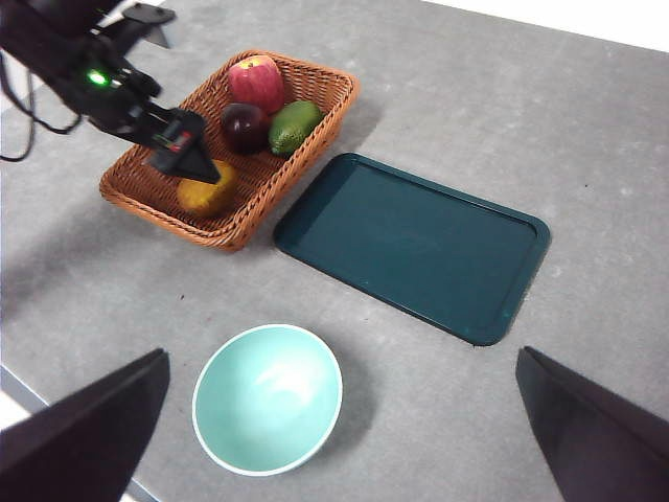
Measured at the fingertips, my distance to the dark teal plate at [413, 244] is 39.1cm.
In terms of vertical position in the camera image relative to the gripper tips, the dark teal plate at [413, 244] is further up.
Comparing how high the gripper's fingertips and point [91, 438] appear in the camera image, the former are higher.
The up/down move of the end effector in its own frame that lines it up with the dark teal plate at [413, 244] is 10.5cm down.
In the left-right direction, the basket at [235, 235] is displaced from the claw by 10.6cm left.
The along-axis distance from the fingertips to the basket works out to 33.6cm.
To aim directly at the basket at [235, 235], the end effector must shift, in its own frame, down.
